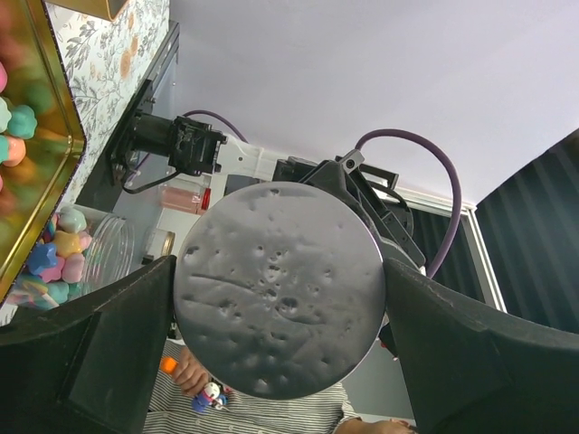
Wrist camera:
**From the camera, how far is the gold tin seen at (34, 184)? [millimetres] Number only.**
259

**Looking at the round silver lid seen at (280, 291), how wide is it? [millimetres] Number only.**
79

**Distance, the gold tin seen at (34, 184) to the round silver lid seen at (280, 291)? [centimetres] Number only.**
22.8

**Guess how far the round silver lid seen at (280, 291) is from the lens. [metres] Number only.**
0.133

